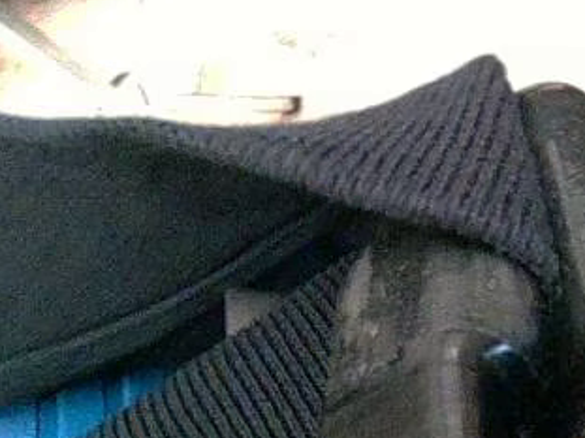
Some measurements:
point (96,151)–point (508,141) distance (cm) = 4.2
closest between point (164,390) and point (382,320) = point (382,320)
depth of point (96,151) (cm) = 8.1
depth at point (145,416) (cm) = 8.7
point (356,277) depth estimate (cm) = 6.2
